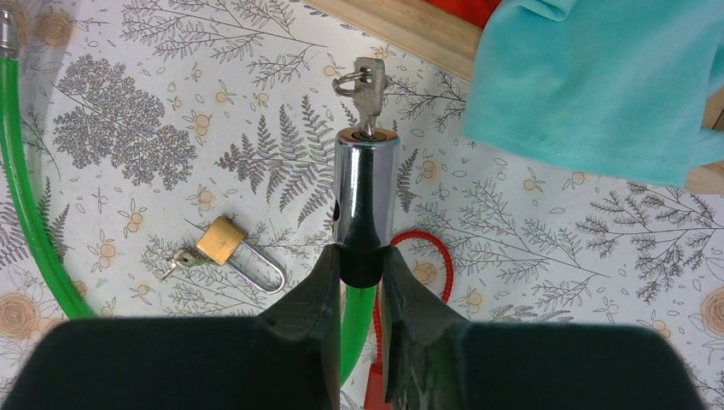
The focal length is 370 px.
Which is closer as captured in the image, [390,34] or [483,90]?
[483,90]

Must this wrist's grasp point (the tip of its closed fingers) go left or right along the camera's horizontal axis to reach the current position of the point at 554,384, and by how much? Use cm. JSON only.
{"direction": "right", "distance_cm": 1.7}

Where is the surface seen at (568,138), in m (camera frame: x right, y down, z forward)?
(0.118, -0.041, 0.213)

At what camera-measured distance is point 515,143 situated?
220 millimetres

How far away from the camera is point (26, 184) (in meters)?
0.288

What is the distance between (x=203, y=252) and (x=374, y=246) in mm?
197

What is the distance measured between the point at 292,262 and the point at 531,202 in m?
0.191

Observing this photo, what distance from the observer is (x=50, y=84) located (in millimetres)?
296

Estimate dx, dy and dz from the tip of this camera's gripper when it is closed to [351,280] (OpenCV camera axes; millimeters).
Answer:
(-4, 8, -13)

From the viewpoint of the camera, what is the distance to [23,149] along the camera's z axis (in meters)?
0.298

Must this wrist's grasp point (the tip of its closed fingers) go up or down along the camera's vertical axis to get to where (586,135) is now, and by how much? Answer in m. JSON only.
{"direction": "up", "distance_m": 0.060}

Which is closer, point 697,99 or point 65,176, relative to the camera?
point 697,99

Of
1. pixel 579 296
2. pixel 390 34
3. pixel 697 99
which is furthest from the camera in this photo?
pixel 579 296

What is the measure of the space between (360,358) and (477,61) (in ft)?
0.759

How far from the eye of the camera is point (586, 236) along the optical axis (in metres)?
0.281

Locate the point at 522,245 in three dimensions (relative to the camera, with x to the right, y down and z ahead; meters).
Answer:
(0.121, 0.028, 0.284)

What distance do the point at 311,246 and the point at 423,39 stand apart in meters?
0.170

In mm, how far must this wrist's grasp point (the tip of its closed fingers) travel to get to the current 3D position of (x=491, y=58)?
151

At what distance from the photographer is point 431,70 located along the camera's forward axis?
0.281 m

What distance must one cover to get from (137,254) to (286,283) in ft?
0.411

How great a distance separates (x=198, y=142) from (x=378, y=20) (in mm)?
166

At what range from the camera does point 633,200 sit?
0.278 metres

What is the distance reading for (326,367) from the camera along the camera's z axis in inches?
2.69

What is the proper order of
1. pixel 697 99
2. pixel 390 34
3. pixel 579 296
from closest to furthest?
pixel 697 99 < pixel 390 34 < pixel 579 296

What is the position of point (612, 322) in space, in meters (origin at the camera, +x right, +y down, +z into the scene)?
(0.191, 0.087, 0.282)

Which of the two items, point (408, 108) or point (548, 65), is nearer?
point (548, 65)

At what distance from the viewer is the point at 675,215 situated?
0.911 feet
